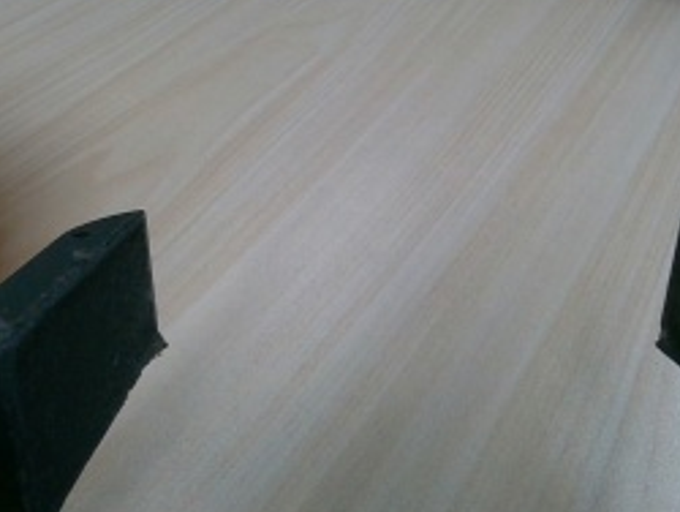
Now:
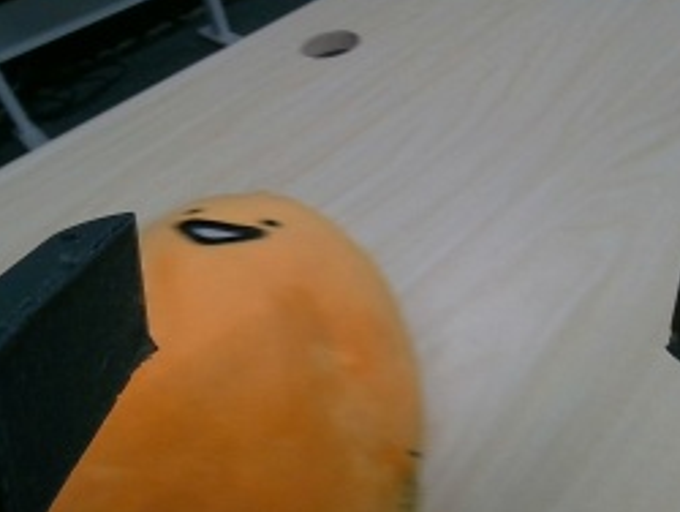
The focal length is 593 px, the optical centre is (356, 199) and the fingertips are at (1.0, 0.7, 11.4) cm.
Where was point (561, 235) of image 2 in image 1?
[278, 33]
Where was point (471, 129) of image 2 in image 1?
out of view
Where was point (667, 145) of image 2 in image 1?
out of view
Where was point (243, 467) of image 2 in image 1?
out of view
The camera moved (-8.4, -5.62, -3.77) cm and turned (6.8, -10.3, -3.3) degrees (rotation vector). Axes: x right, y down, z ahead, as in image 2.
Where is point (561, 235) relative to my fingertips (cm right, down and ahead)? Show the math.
Same point in image 1: (278, 33)
Lens distortion: small
Corrected for the turn = (278, 33) rotated by (-6.8, 10.3, 3.3) degrees = (393, 107)
Parallax in x = 393 − 561 = -168 px
Pixels from centre = 393 − 356 = 37 px
Depth = (focal length × move right − pixels from centre × move ahead) ÷ parallax = (593 × (-8.4) − 37 × (-3.77)) ÷ (-168) = (-4981.2 − (-139.49)) ÷ (-168) = -4841.71 ÷ (-168) = 28.8 cm
Right of the camera = (x − centre x) × depth ÷ focal length = (561 − 356) × 28.8 ÷ 593 = 10.0 cm
Down from the camera = (y − centre y) × depth ÷ focal length = (235 − 199) × 28.8 ÷ 593 = 1.7 cm
From the fingertips = (right, down, depth) − fingertips = (10.0, 1.7, 28.8) − (1.0, 0.7, 11.4) = (9.0, 1.0, 17.4) cm
Would closing now pinch that exact spot? no
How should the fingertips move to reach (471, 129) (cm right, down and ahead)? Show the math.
Same point in image 1: out of view, so can't triangulate
Depth ≈ 36.5 cm
Right of the camera = (x − centre x) × depth ÷ focal length = (471 − 356) × 36.5 ÷ 593 = 7.1 cm
Down from the camera = (y − centre y) × depth ÷ focal length = (129 − 199) × 36.5 ÷ 593 = -4.3 cm
From the fingertips = (right, down, depth) − fingertips = (7.1, -4.3, 36.5) − (1.0, 0.7, 11.4) = (6.1, -5.0, 25.1) cm
Would closing now pinch that exact spot? no
